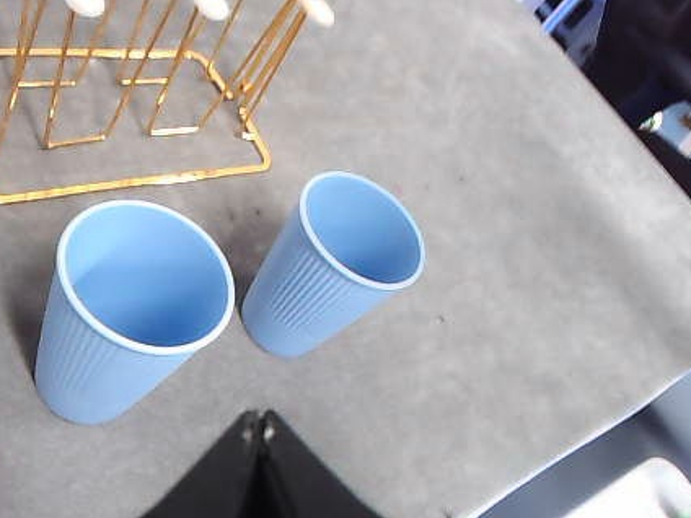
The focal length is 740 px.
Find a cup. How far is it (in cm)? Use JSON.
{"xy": [142, 292], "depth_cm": 39.7}
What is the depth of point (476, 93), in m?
0.809
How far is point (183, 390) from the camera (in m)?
0.437
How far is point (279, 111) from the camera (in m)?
0.634
